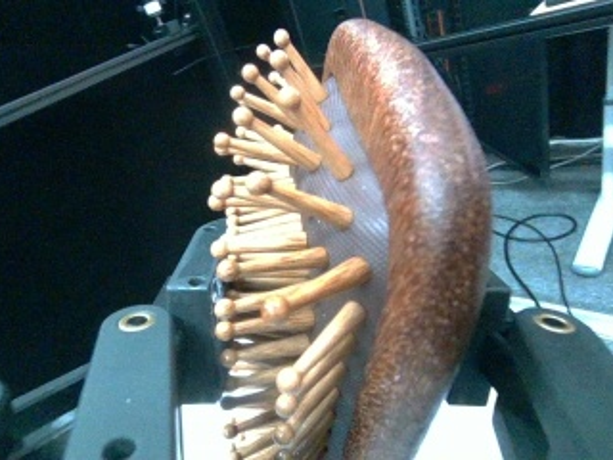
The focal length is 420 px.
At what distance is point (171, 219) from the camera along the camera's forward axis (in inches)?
51.31

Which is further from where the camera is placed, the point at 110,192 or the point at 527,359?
the point at 110,192

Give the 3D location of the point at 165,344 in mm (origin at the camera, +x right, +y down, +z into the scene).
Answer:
(-23, 18, 66)

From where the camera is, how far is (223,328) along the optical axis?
76mm

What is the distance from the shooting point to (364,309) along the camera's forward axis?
7.5cm

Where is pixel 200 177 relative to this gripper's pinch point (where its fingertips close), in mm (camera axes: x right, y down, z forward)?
(-356, -182, 1254)

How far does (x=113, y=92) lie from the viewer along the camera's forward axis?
1107 mm

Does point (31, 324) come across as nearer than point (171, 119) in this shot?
Yes

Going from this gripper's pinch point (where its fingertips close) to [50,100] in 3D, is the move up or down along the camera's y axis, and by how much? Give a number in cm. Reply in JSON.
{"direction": "up", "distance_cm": 32.3}

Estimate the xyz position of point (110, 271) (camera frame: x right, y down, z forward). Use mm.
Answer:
(-571, 120, 1171)

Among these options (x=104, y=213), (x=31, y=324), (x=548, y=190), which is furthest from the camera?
(x=548, y=190)

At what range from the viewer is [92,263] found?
113.0cm

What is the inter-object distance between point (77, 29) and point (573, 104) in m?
1.75

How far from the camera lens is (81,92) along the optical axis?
1.04 m

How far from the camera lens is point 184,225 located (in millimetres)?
1343

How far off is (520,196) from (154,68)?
1420 millimetres

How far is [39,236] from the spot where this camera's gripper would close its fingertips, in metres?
1.14

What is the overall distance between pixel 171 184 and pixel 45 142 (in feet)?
1.25

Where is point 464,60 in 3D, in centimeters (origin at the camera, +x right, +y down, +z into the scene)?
(59.5, -64.3, 161.6)

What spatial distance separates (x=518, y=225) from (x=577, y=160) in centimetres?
48.6

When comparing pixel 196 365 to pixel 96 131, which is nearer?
pixel 196 365

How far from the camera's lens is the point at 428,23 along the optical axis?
1.41 metres

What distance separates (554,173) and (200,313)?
197.5 cm

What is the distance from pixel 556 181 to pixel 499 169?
0.25 metres

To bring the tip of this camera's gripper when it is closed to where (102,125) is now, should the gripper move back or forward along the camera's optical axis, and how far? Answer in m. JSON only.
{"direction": "forward", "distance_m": 0.985}

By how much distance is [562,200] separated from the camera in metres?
1.60

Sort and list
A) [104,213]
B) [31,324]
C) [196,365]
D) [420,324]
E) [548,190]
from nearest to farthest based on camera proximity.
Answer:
[420,324]
[196,365]
[31,324]
[104,213]
[548,190]
